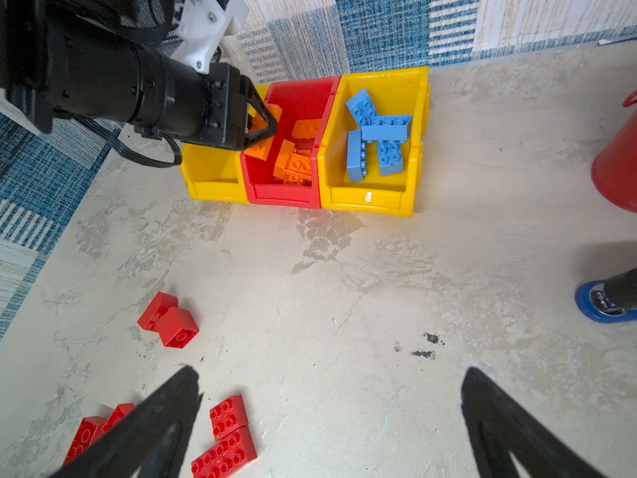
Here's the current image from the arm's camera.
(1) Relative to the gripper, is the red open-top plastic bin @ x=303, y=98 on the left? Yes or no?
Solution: Yes
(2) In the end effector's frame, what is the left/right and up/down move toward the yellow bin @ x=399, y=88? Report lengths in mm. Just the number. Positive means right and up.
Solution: [101, 89]
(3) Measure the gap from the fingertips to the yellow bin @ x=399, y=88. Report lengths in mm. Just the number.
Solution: 378
